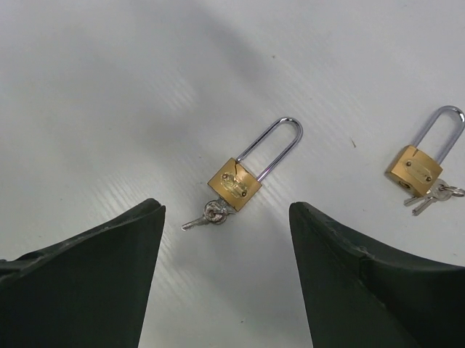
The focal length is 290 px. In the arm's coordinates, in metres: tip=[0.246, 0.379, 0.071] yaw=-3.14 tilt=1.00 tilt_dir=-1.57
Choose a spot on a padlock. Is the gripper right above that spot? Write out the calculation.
Padlock: pixel (414, 170)
Where the gripper would land: (226, 207)
Offset right in the image ~ 0.133 m
Offset up in the image ~ 0.028 m
Image right, in the arm's axes = (cos(yaw), sin(yaw)) = (cos(-3.14), sin(-3.14)) = (-1.000, -0.002)
Image up, in the arm's axes = (-sin(yaw), cos(yaw)) = (0.002, -1.000)
Move = offset right * image right + offset up * image up = 0.133 * (-1.000, -0.002) + 0.028 * (0.002, -1.000) = (-0.133, -0.028) m
Target = tip + move = (0.246, 0.379) + (-0.133, -0.028) = (0.113, 0.351) m
Length of the move = sqrt((-0.133)**2 + (-0.028)**2) = 0.136 m
Lined up (within 0.02 m)? 0.136 >= 0.02, so no
